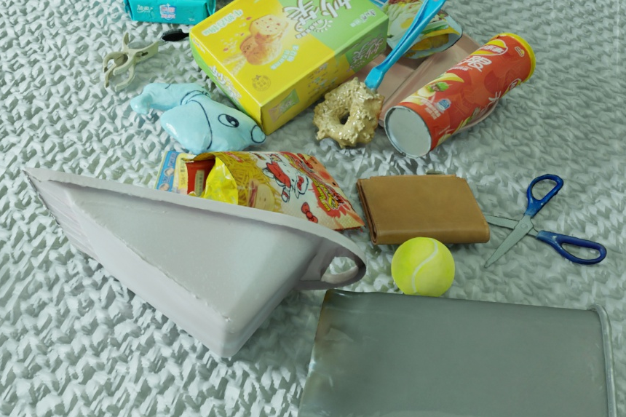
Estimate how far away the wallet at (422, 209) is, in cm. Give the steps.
Edges: (362, 210), (480, 208)
Actual size across the line of sight: about 13.5 cm
Size in pixels = sqrt((480 - 362)^2 + (210 - 208)^2) = 118 px
Focal length: about 670 px
Distance from the camera = focal length * actual size / size in pixels = 670 * 13.5 / 118 = 76.7 cm
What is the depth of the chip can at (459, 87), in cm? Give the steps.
Edges: (392, 144), (531, 47)
Actual size across the line of sight: about 20.9 cm
Size in pixels = sqrt((531 - 392)^2 + (144 - 47)^2) = 169 px
Distance from the camera = focal length * actual size / size in pixels = 670 * 20.9 / 169 = 82.9 cm
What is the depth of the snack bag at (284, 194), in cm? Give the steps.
Edges: (184, 162), (349, 201)
Actual size across the line of sight: about 18.0 cm
Size in pixels = sqrt((349 - 184)^2 + (201 - 162)^2) = 170 px
Distance from the camera = focal length * actual size / size in pixels = 670 * 18.0 / 170 = 70.9 cm
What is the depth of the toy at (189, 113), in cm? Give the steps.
Edges: (144, 86), (245, 149)
Actual size across the line of sight: about 14.3 cm
Size in pixels = sqrt((245 - 144)^2 + (149 - 86)^2) = 119 px
Distance from the camera = focal length * actual size / size in pixels = 670 * 14.3 / 119 = 80.5 cm
